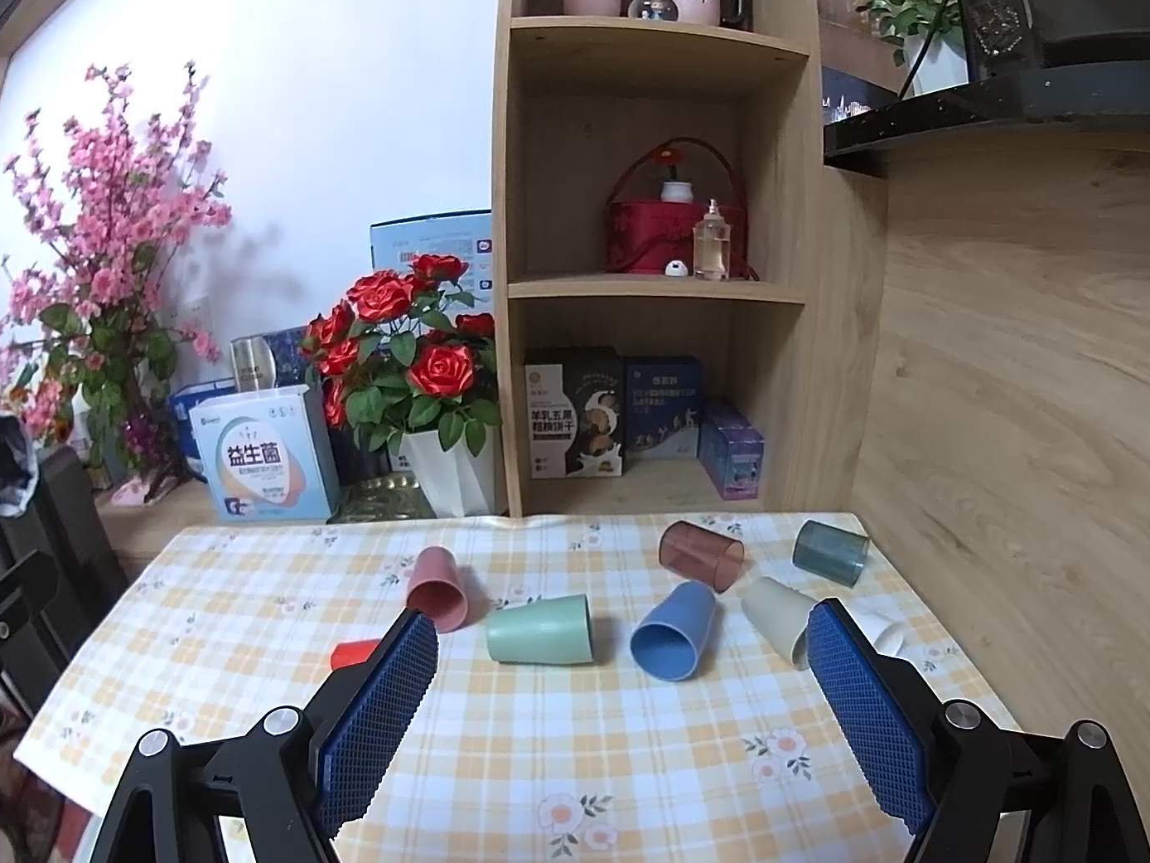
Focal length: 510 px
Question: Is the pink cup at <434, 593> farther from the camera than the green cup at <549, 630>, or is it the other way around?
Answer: The pink cup.

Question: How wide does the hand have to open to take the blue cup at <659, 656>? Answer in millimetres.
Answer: 64 millimetres.

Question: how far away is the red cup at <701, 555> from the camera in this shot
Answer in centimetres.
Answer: 61.3 centimetres.

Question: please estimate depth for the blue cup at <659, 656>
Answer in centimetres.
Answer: 50.7 centimetres.

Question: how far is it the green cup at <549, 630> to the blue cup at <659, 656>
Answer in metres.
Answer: 0.118 metres.

